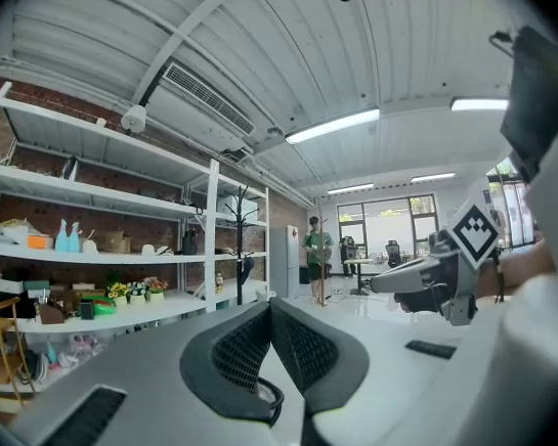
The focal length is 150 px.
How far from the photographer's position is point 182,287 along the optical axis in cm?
153.0

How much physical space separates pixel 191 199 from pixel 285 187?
2.401 meters

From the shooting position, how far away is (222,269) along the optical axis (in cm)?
222.4

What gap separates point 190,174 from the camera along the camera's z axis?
1.441 meters

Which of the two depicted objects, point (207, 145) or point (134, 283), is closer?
point (134, 283)

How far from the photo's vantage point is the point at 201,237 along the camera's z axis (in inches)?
77.38

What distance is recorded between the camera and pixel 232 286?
1.789m

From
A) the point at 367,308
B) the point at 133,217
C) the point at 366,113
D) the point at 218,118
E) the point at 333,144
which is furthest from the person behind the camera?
the point at 333,144

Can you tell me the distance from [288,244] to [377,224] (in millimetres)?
4121

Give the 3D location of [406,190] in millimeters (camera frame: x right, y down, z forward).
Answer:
(4619, -1177, 4696)

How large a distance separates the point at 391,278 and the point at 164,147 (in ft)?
7.564

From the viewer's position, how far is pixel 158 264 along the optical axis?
1402 millimetres

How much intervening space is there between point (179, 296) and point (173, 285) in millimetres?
357

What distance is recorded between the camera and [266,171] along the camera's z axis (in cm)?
279.1

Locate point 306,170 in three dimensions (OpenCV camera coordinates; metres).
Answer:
(0.681, -1.288, 3.658)

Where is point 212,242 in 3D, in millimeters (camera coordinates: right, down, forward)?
(-626, 188, 1366)

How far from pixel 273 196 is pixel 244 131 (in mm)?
2137

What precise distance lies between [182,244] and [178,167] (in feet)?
2.469

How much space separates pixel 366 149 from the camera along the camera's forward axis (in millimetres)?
2774

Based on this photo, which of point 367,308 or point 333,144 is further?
point 333,144

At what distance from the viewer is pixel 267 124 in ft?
6.906

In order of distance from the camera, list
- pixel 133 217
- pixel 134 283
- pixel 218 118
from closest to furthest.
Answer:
pixel 134 283
pixel 133 217
pixel 218 118

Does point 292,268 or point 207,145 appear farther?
point 292,268
